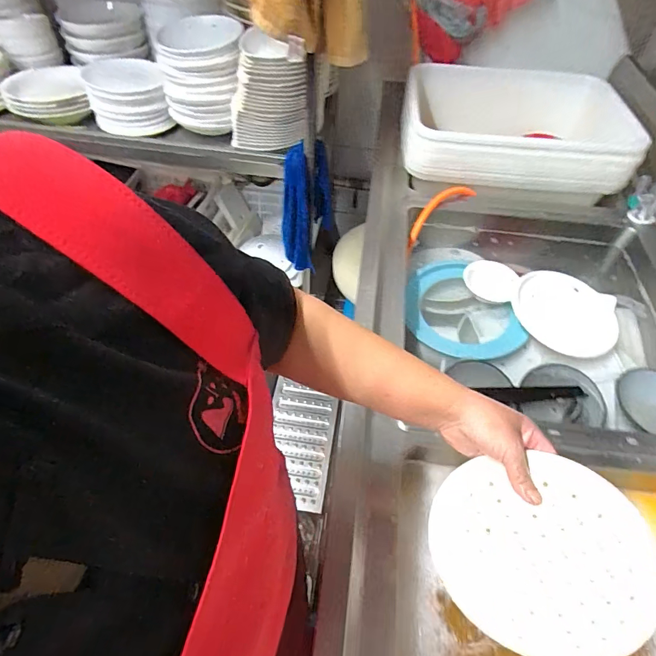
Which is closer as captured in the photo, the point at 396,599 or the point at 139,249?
the point at 139,249

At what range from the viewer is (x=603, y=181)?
0.930 m

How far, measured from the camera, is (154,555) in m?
0.210

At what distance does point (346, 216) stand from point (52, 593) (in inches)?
69.61

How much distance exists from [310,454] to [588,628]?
0.452 m

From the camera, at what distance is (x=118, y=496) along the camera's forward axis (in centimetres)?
20.1

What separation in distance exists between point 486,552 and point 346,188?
4.746 ft

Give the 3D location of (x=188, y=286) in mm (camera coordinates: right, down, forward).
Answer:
(-86, -26, 254)

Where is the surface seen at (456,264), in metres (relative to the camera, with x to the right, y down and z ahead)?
(0.284, -0.141, 0.904)

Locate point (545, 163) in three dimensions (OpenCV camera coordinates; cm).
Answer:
(48.8, -36.9, 91.3)

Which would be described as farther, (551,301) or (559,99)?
(559,99)

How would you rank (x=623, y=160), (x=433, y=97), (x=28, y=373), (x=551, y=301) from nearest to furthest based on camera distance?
(x=28, y=373) < (x=551, y=301) < (x=623, y=160) < (x=433, y=97)

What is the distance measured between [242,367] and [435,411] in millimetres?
213

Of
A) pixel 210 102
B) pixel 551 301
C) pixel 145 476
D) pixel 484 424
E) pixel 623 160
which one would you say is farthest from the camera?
pixel 210 102

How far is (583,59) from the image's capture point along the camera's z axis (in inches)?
50.35

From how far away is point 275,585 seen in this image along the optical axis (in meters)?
0.317

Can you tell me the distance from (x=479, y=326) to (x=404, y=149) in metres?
0.479

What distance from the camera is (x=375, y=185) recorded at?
4.270 ft

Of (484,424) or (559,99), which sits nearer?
(484,424)

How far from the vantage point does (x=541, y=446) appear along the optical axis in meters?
0.415

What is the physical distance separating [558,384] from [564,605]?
402 millimetres

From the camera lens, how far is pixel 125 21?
4.277 feet

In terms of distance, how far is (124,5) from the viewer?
127.2 cm
